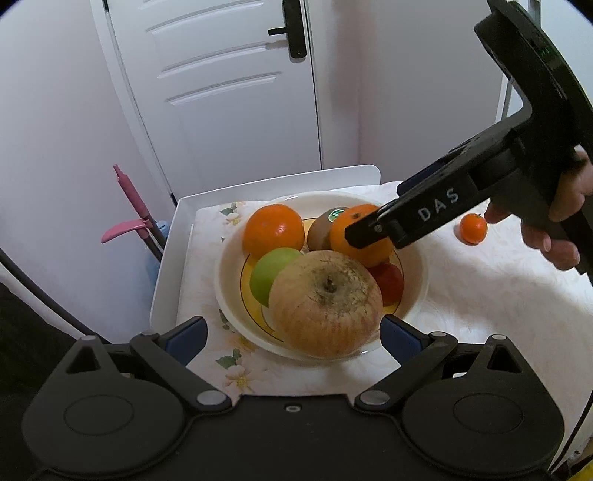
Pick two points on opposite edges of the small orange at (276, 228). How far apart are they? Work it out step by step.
True size: about 6.0 cm
Edges: (243, 236), (303, 223)
Apparent size = sqrt((303 - 243)^2 + (236 - 223)^2) = 61 px
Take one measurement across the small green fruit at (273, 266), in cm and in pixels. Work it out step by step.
True size: about 4.9 cm
Edges: (254, 297), (286, 247)
Apparent size = sqrt((286 - 254)^2 + (297 - 247)^2) = 59 px
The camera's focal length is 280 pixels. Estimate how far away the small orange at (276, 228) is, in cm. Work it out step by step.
Depth = focal length * true size / apparent size = 280 * 6.0 / 61 = 27.5 cm
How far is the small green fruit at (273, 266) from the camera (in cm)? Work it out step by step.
Depth = focal length * true size / apparent size = 280 * 4.9 / 59 = 23.3 cm
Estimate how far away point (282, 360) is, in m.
0.22
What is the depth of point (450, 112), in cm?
49.9
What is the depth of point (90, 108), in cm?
66.7
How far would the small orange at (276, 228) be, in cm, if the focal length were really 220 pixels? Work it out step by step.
Depth = focal length * true size / apparent size = 220 * 6.0 / 61 = 21.6 cm
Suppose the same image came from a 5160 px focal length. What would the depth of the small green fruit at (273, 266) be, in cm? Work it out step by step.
Depth = focal length * true size / apparent size = 5160 * 4.9 / 59 = 428.5 cm
